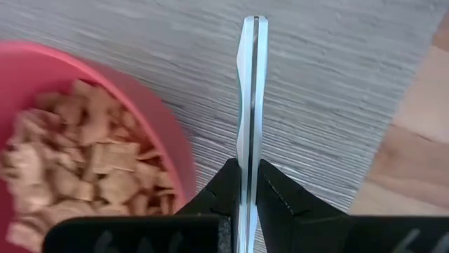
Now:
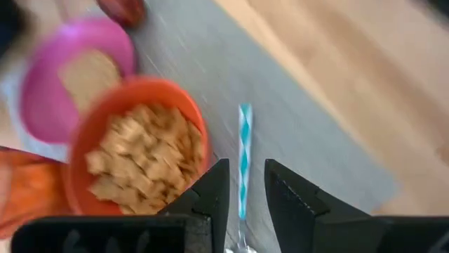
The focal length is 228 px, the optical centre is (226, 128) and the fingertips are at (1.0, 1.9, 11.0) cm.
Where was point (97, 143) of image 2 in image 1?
[13, 208]
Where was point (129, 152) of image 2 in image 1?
[55, 195]
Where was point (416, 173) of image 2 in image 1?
out of view
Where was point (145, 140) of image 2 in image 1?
[64, 162]
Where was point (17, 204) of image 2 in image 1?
out of view
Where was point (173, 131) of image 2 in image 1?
[97, 118]
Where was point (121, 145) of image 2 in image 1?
[35, 195]
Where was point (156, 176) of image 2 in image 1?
[123, 196]
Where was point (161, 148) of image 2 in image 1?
[97, 157]
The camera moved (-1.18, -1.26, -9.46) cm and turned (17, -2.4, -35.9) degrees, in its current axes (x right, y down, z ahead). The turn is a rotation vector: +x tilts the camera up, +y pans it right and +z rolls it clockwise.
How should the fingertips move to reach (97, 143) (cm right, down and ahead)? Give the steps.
In image 1: (13, 208)
Lens distortion: small
With the camera's turn undone = (13, 208) rotated by (-17, 2.4, 35.9) degrees = (-8, 133)
Disparity in x = -8 − 97 = -105 px
Pixels from centre = -8 − 226 = -234 px
Depth = (focal length × move right − pixels from centre × move ahead) / disparity = (228 × (-1.18) − (-234) × (-9.46)) / (-105) = (-269.04 − 2213.64) / (-105) = -2482.68 / (-105) = 23.6 cm
Right of the camera ≈ -13.5 cm
Down from the camera ≈ 1.5 cm
From the fingertips = (right, down, depth) − fingertips = (-13.5, 1.5, 23.6) − (1.0, 1.9, 11.0) = (-14.5, -0.4, 12.6) cm
Between the fingers? no
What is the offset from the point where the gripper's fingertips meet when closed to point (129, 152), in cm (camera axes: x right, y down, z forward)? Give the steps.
In image 1: (55, 195)
Lens distortion: small
With the camera's turn undone = (55, 195) rotated by (-17, 2.4, 35.9) degrees = (32, 147)
Disparity in x = 32 − 129 = -97 px
Pixels from centre = 32 − 226 = -194 px
Depth = (focal length × move right − pixels from centre × move ahead) / disparity = (228 × (-1.18) − (-194) × (-9.46)) / (-97) = (-269.04 − 1835.24) / (-97) = -2104.28 / (-97) = 21.7 cm
Right of the camera = (x − centre x) × depth / focal length = (129 − 226) × 21.7 / 228 = -9.2 cm
Down from the camera = (y − centre y) × depth / focal length = (152 − 128) × 21.7 / 228 = 2.3 cm
From the fingertips = (right, down, depth) − fingertips = (-9.2, 2.3, 21.7) − (1.0, 1.9, 11.0) = (-10.2, 0.4, 10.7) cm
Between the fingers? no
